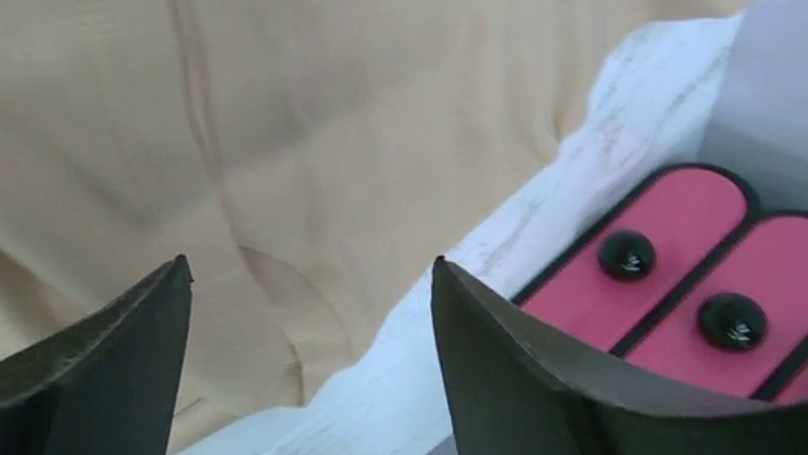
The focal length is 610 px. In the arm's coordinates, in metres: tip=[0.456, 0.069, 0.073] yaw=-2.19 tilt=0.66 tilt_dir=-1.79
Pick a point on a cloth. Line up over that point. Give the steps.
Cloth: at (273, 47)
Going straight down, the gripper lands at: (199, 166)
Offset right in the picture ≈ 0.028 m
Offset up in the picture ≈ 0.033 m
Picture right, in the arm's axes = (cos(yaw), sin(yaw)) = (cos(-2.19), sin(-2.19)) = (-0.580, -0.814)
Picture up, in the arm's axes = (-sin(yaw), cos(yaw)) = (0.814, -0.580)
Move = offset right · picture right + offset up · picture up = 0.028 · (-0.580, -0.814) + 0.033 · (0.814, -0.580) = (0.011, -0.042) m
Goal = tip + move = (0.456, 0.069) + (0.011, -0.042) = (0.467, 0.027) m
Length of the move = √(0.011² + (-0.042)²) = 0.043 m
Lined up to begin with (within 0.02 m)? 0.043 ≥ 0.02, so no
